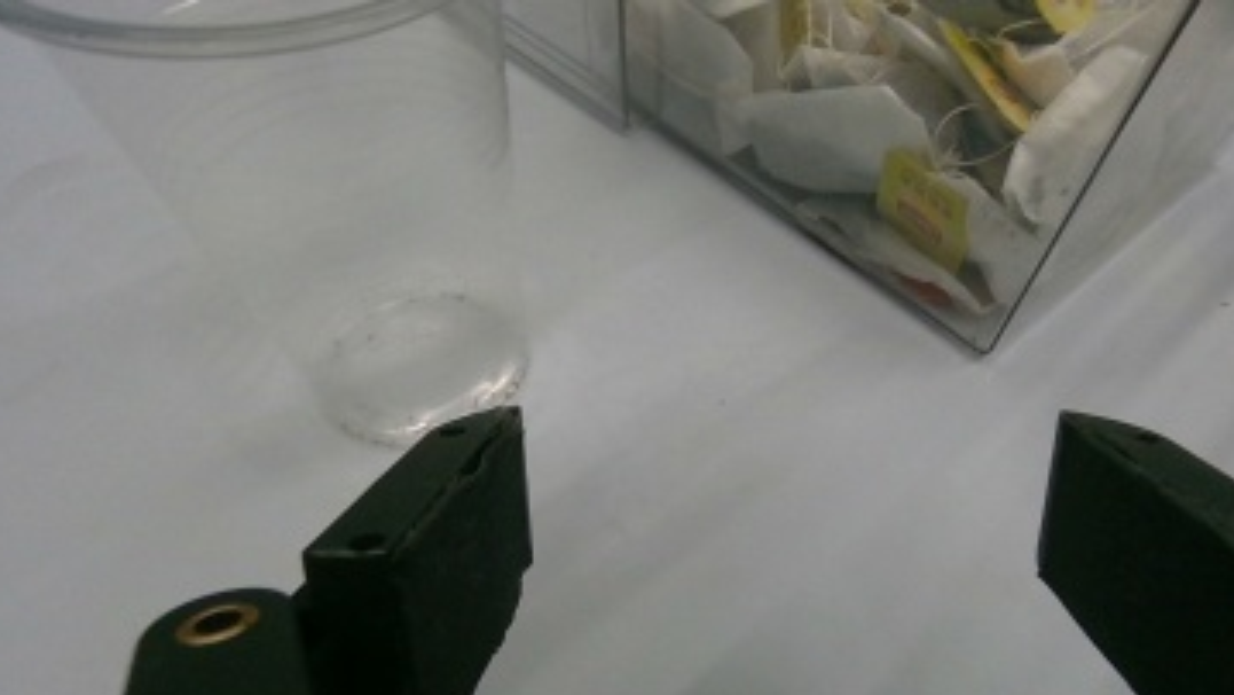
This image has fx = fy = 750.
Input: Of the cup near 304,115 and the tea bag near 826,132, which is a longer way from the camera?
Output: My answer is the tea bag.
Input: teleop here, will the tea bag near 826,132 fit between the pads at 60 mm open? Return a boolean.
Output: True
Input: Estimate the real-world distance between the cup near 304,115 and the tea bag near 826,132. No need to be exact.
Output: They're about 13 cm apart.
